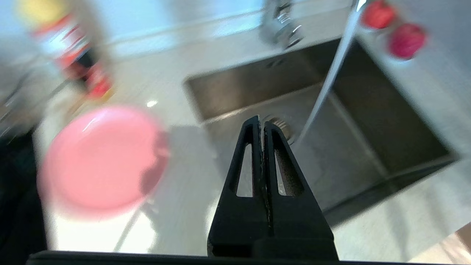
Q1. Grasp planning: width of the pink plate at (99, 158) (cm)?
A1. about 19.5 cm

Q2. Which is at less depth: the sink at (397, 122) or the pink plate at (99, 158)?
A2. the pink plate

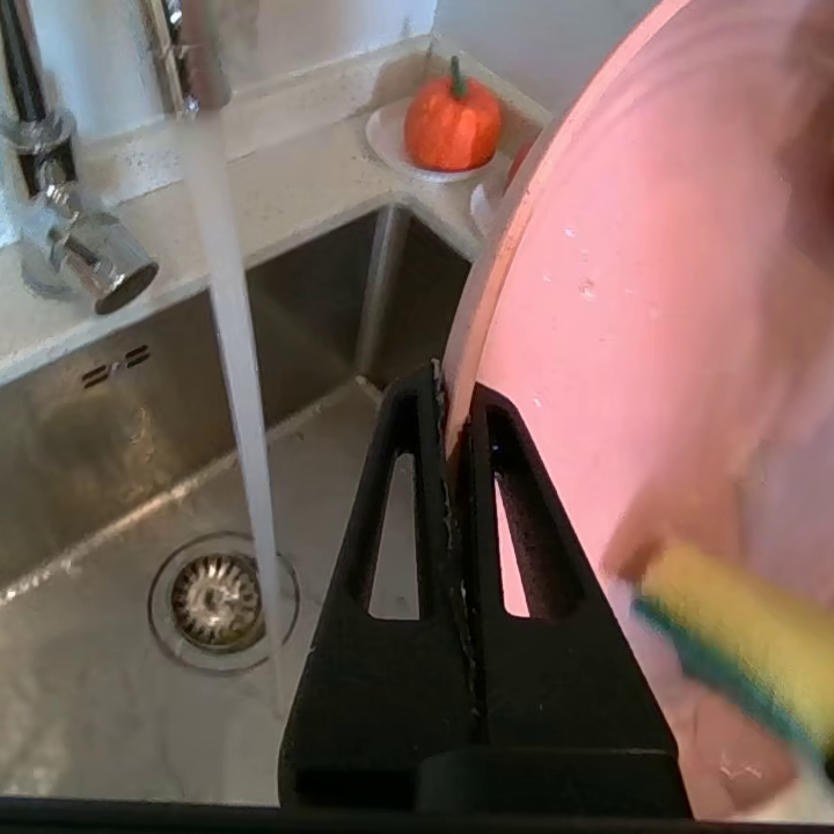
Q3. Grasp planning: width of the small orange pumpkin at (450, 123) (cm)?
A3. about 8.3 cm

